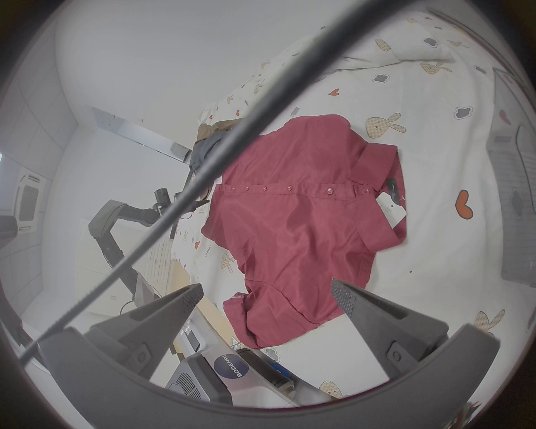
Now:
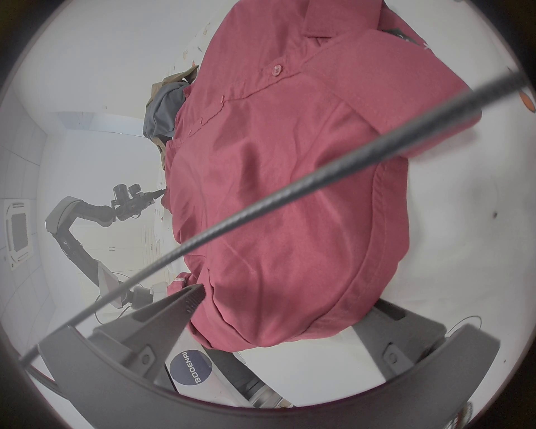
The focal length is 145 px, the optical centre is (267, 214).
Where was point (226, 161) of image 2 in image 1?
[296, 233]
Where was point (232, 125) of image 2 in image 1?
[299, 211]
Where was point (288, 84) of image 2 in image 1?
[335, 205]
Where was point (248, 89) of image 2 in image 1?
[310, 193]
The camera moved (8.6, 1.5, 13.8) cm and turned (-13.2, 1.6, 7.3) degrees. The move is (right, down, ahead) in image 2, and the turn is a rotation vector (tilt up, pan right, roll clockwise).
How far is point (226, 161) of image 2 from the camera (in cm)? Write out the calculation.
Match in image 1: (296, 233)
Lens distortion: small
Without the rotation = (296, 233) rotated by (13.2, -1.6, -7.3) degrees = (292, 196)
Shift in x = 292 − 226 = 66 px
Pixels from centre = 292 − 267 = 25 px
Depth = (focal length × move right − pixels from centre × move ahead) ÷ shift = (145 × 8.6 − 25 × 13.8) ÷ 66 = (1247 − 345) ÷ 66 = 902 ÷ 66 = 13.7 cm
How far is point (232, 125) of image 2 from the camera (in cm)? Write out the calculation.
Match in image 1: (299, 211)
Lens distortion: too large to triangulate
Estimated depth ≈ 13.4 cm
